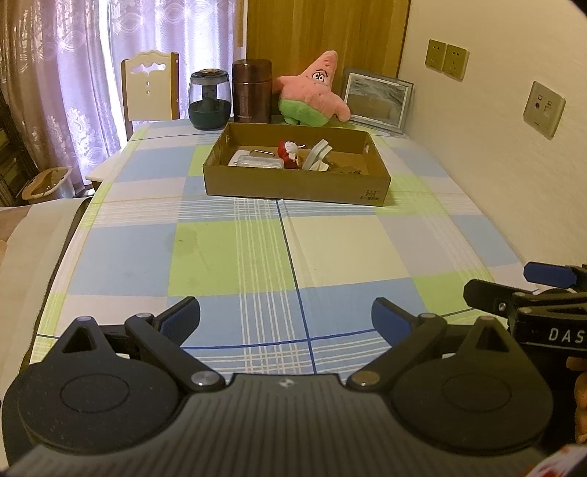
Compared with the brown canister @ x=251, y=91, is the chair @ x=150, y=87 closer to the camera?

nope

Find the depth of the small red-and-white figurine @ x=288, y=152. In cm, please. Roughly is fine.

~55cm

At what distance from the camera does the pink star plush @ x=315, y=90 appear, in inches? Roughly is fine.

~26in

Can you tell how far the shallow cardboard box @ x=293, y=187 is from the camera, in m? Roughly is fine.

~0.47m

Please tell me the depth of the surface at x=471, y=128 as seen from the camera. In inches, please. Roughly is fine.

~20in

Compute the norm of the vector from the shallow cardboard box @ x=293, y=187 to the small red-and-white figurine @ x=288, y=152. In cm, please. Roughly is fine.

~11cm

